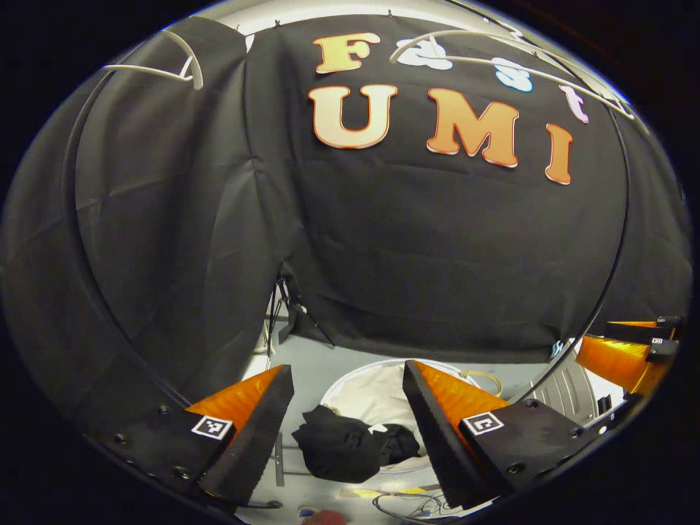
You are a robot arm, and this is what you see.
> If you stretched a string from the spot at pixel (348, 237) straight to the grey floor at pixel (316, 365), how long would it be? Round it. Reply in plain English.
The distance from the spot at pixel (348, 237) to the grey floor at pixel (316, 365) is 69 cm.
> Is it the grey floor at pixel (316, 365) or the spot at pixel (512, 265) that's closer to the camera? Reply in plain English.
In the depth comparison of the grey floor at pixel (316, 365) and the spot at pixel (512, 265), the closer one is the spot at pixel (512, 265).
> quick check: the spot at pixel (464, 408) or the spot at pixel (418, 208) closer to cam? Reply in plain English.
Of the two, the spot at pixel (464, 408) and the spot at pixel (418, 208), the one nearest the camera is the spot at pixel (464, 408).
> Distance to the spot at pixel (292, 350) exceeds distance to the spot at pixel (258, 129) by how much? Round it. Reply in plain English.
The front-to-back separation from the spot at pixel (258, 129) back to the spot at pixel (292, 350) is 33 cm.
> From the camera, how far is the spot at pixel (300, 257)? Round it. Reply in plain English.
Seen from the camera, the spot at pixel (300, 257) lies at a depth of 102 cm.
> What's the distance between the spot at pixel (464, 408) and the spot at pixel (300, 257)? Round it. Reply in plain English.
Between the spot at pixel (464, 408) and the spot at pixel (300, 257), the distance is 98 cm.
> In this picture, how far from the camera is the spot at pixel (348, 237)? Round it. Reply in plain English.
From the viewpoint of this photo, the spot at pixel (348, 237) is 91 cm away.
